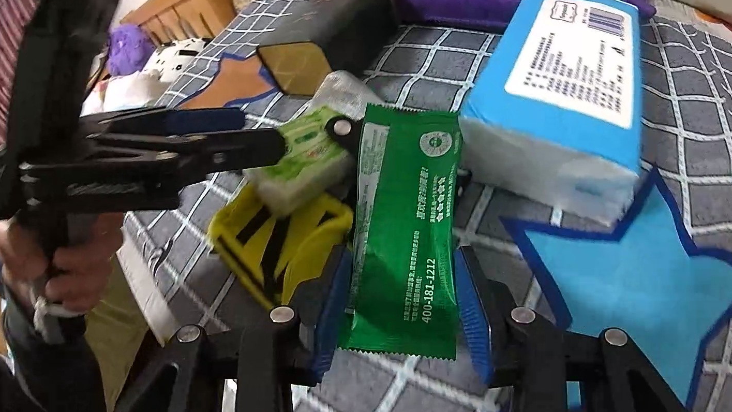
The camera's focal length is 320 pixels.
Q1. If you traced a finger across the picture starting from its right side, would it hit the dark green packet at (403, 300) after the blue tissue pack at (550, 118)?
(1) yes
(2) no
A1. 1

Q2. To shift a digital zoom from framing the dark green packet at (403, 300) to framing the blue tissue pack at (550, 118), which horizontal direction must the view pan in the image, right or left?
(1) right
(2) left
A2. 1

